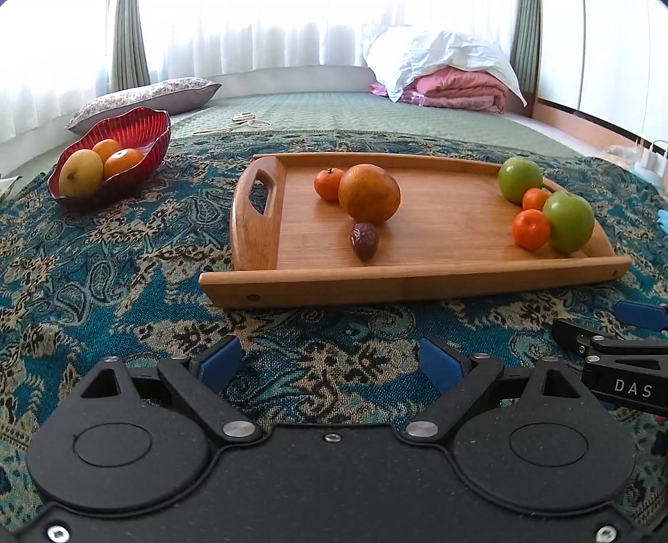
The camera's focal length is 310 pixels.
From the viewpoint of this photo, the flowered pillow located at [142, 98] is 954 millimeters away.
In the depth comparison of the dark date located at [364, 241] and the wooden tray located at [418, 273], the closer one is the wooden tray.
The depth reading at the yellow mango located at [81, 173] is 287 millimeters.
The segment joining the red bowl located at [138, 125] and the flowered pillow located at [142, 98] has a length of 807 millimeters.
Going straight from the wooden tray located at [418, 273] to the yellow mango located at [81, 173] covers 402 millimeters.
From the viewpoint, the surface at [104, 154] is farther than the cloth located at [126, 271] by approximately 134 millimeters.
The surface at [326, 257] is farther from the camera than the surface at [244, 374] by 76 millimeters.
